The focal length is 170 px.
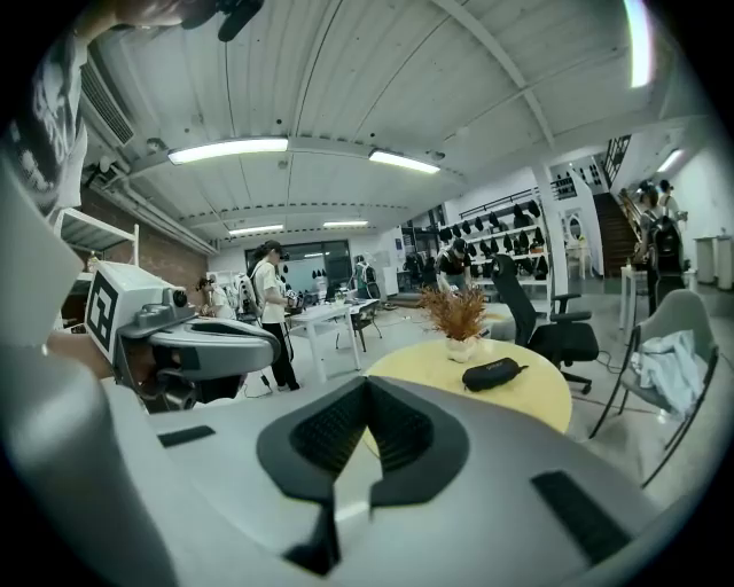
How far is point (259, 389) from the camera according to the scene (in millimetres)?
1648

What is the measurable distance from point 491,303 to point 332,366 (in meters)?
2.907

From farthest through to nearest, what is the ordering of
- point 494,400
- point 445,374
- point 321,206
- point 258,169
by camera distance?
point 321,206, point 258,169, point 445,374, point 494,400

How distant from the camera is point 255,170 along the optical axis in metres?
1.953

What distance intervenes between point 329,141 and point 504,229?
2949 millimetres

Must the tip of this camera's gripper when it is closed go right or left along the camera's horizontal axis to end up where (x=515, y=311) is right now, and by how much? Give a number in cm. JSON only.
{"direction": "right", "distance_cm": 97.8}

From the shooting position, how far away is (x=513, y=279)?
44.63 inches

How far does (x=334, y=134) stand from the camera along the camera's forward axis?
169.9cm

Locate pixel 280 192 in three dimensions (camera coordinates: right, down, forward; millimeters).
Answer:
(-1602, -1802, 2754)

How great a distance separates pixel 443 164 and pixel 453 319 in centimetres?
338.5

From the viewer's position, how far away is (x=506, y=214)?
226.6 centimetres

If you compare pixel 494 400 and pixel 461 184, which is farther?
pixel 461 184

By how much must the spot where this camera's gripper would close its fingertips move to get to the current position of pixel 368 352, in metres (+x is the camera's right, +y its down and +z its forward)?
(0.025, 0.834, 2.255)

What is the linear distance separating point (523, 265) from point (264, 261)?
3441 mm

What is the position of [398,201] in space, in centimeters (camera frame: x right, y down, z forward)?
(79.4, -226.4, 411.4)

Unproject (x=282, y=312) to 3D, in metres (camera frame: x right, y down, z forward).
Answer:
(-0.750, 0.201, 1.440)

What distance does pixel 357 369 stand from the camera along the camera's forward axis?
1.921m

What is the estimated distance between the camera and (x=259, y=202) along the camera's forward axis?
2883mm

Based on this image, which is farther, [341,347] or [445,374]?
[341,347]

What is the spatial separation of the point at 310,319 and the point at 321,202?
10.076 ft

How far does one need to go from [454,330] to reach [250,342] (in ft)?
1.752

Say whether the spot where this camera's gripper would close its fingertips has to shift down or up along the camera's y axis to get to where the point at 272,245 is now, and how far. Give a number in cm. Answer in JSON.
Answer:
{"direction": "up", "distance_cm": 44.9}

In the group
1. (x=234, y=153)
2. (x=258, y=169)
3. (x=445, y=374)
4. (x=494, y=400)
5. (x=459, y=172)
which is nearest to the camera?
(x=494, y=400)

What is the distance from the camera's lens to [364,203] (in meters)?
4.004

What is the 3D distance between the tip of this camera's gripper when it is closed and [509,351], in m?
0.651

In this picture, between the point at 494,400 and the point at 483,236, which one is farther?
the point at 483,236

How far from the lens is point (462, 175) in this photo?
301.4cm
